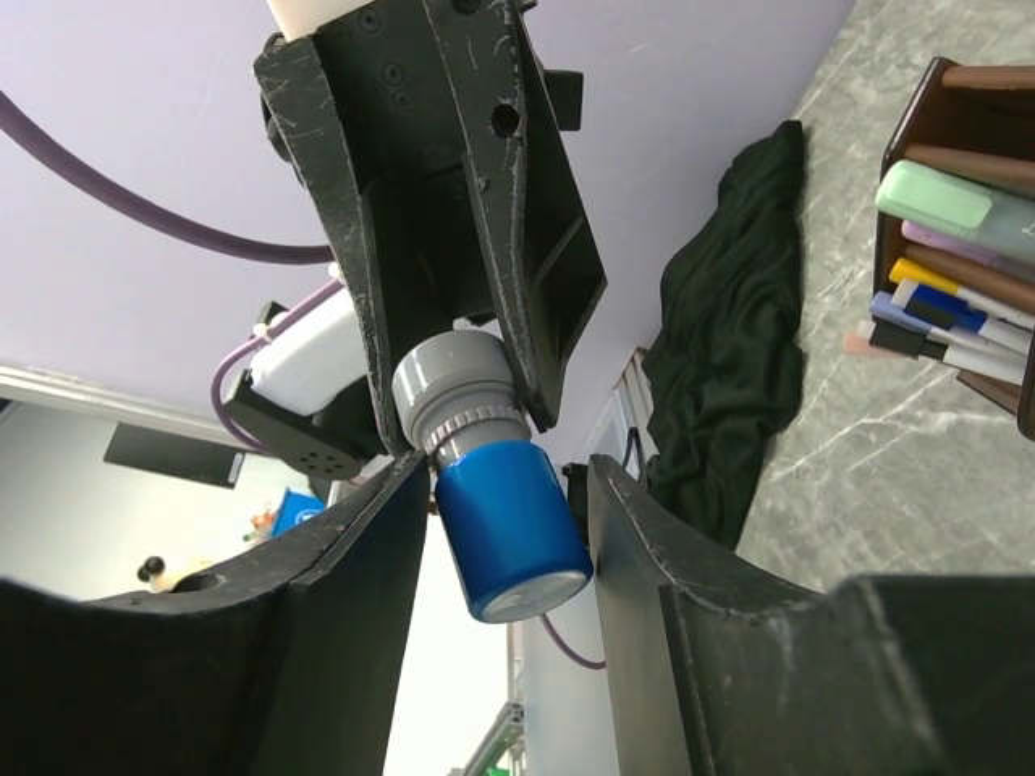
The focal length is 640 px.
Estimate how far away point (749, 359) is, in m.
0.57
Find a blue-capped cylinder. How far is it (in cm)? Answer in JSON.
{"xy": [519, 553], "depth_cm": 12.0}
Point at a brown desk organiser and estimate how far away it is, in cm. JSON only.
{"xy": [967, 120], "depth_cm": 29.1}
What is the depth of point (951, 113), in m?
0.29
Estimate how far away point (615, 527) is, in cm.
10.1
